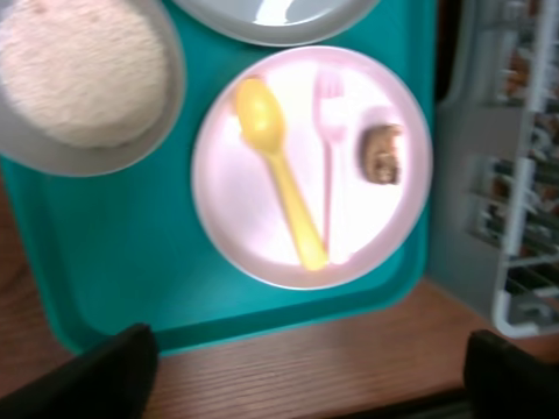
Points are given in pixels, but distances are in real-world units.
What's the spatial distance between the spot at (278,101) and the spot at (304,98)? 2.0 centimeters
Depth check: is the spot at (35,37) in front of the spot at (282,296) from the camera's point of view? yes
How far from the camera would you say the spot at (558,320) is? 27.7 centimeters
What distance separates the spot at (278,101) from the camera? 27.8 centimeters
distance camera the spot at (535,28) 21.1 centimeters
In the actual world, the spot at (558,320) is how far from the spot at (450,282)? 8.6 centimeters
